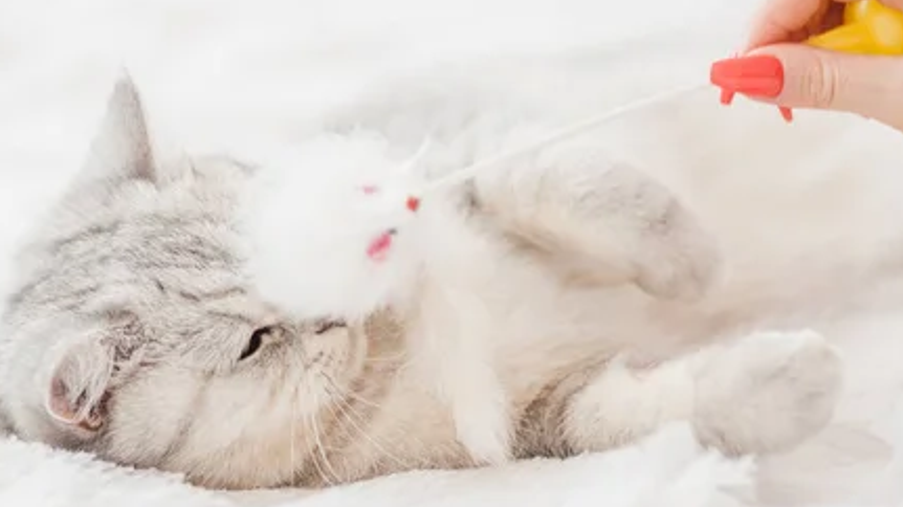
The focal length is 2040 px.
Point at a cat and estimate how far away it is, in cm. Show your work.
Position in the image: (373, 386)
Opposite edges: (3, 317), (839, 355)
Apparent size = √((839 − 3)² + (355 − 317)²) = 837 px
Actual size ≈ 25.6 cm
Depth = focal length × actual size ÷ apparent size = 2040 × 25.6 ÷ 837 = 62.4 cm
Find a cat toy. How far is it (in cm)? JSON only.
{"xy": [390, 208], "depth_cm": 57.9}
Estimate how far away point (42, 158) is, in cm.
79.4
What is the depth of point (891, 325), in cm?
63.2
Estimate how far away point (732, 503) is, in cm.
54.1
